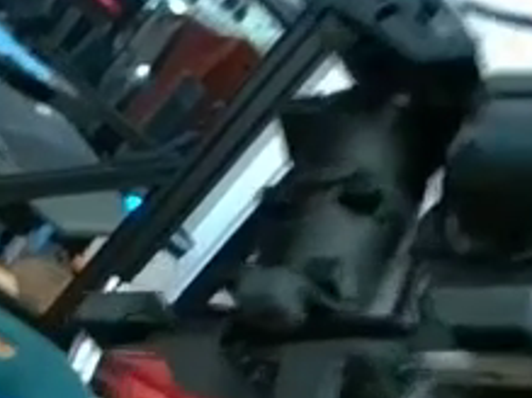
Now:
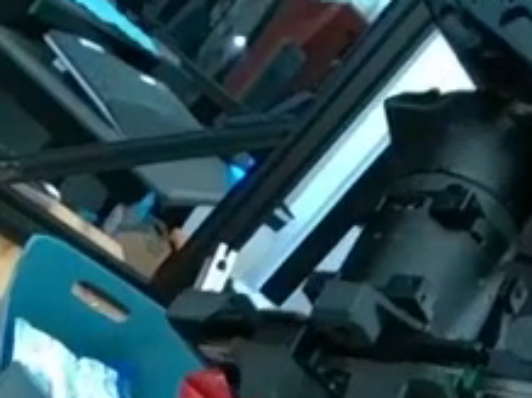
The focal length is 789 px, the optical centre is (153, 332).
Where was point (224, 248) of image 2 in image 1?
[115, 281]
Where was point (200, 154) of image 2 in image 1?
[96, 187]
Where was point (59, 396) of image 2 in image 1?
out of view
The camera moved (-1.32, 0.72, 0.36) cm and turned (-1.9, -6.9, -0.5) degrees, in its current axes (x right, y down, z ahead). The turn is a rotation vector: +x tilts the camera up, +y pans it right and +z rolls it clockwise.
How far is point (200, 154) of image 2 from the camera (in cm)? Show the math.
Match in image 1: (96, 187)
Lens distortion: small
Corrected for the turn = (96, 187) rotated by (1.9, 6.9, 0.5) degrees = (192, 160)
Disparity in x = 192 - 200 = -8 px, too small to triangulate
Estimated depth: about 69.9 cm
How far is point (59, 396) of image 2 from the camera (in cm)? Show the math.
Match in image 1: out of view, so can't triangulate
Estimated depth: about 48.1 cm
